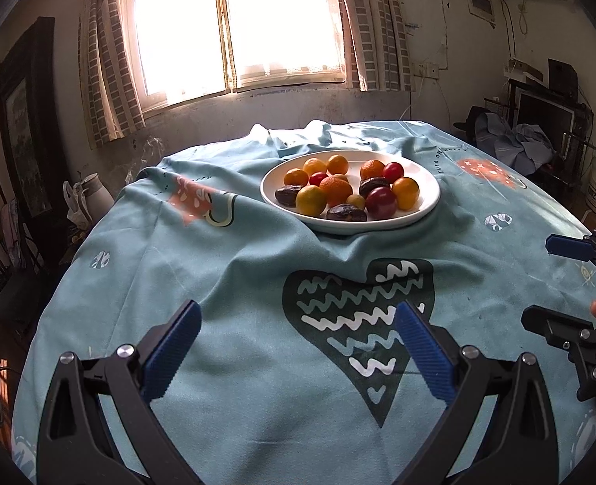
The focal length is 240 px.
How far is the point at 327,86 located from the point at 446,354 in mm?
1195

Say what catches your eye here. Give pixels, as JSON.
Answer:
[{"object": "desk", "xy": [227, 258]}, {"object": "fruit plate", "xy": [427, 203]}]

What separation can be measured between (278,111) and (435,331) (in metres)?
1.154

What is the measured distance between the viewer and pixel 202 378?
0.507 feet

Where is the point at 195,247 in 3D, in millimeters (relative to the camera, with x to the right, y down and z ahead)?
(-123, 7, 273)

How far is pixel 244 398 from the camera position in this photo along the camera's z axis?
14.2cm

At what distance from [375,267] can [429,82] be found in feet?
4.329

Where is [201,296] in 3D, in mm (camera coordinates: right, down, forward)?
(-92, 53, 215)

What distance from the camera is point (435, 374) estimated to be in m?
0.069

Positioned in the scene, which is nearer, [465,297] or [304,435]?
[304,435]

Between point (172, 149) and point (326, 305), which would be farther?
point (172, 149)

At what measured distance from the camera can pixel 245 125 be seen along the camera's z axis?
3.408ft

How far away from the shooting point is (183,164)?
0.479 m

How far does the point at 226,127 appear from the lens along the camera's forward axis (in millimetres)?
1028

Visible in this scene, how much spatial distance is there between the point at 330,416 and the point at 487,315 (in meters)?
0.164

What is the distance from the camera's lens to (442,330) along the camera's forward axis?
0.081 m

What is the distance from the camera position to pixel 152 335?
0.076m

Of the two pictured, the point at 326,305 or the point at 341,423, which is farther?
the point at 326,305
